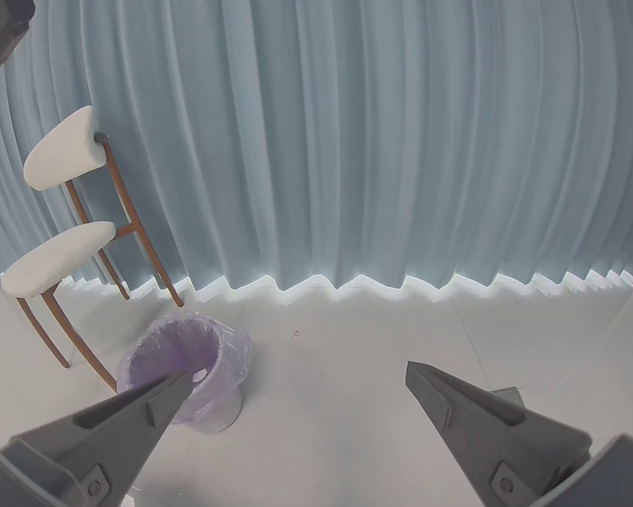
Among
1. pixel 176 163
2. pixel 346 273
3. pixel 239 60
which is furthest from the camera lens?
pixel 346 273

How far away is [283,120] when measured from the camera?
611 mm

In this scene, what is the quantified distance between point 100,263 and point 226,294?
68.6 centimetres

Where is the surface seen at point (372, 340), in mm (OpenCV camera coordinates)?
(182, 275, 712)

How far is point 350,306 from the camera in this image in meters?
0.85

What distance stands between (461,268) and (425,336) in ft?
1.13

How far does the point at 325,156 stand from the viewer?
2.200ft

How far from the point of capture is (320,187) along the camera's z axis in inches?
29.54

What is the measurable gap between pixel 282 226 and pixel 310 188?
160mm

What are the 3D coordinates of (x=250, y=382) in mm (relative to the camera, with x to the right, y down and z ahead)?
(-186, 370, 598)

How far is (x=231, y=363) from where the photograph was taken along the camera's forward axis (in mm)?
430

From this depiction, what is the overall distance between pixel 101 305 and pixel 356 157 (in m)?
1.32

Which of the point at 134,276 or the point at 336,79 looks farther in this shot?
the point at 134,276

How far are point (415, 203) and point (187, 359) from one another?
778mm

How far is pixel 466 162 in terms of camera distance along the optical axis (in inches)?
24.30

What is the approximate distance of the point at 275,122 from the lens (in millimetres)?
604

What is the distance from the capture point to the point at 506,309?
747 millimetres

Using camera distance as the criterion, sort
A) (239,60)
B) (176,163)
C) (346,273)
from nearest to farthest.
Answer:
(239,60)
(176,163)
(346,273)

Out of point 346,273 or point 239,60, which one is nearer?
point 239,60

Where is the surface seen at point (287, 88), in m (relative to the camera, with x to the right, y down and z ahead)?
(-0.076, -0.461, 0.568)

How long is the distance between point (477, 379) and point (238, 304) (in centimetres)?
86.4

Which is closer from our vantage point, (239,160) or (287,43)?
(287,43)

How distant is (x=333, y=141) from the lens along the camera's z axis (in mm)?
620
